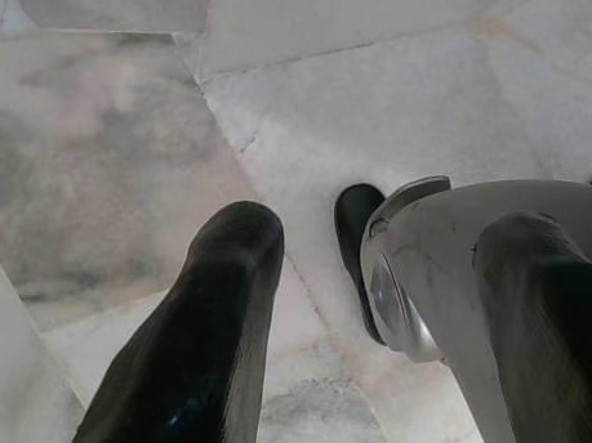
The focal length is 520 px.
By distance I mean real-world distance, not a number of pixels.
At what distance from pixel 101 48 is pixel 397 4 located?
33.5 cm

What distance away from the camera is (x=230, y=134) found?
0.590m

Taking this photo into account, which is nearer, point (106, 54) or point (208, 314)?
point (208, 314)

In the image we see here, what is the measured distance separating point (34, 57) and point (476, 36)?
0.496 m

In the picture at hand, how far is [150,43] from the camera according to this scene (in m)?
0.585

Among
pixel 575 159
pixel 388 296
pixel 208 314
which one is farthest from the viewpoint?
pixel 575 159

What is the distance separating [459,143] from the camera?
0.579 m

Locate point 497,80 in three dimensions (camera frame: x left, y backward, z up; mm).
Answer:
(-229, -572, 161)

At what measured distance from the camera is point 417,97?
1.895 feet

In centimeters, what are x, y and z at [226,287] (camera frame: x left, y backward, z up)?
(0.9, -7.0, -0.9)

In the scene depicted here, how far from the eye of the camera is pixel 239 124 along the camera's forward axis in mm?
588

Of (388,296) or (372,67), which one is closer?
(388,296)

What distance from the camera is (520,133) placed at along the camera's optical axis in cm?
57.5

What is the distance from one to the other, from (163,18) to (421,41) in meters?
0.289

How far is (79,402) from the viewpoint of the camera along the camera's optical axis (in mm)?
619

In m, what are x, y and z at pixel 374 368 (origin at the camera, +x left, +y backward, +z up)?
(-0.092, -0.604, -0.174)

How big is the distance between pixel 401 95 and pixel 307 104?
10.7 cm

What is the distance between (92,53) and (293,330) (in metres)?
0.385

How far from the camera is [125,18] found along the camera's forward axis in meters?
0.584

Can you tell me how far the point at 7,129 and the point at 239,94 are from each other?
0.262 meters

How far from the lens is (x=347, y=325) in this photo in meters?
0.599

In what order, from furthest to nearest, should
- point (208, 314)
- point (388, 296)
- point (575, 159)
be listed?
point (575, 159) → point (388, 296) → point (208, 314)

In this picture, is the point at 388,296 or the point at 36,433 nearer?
the point at 388,296
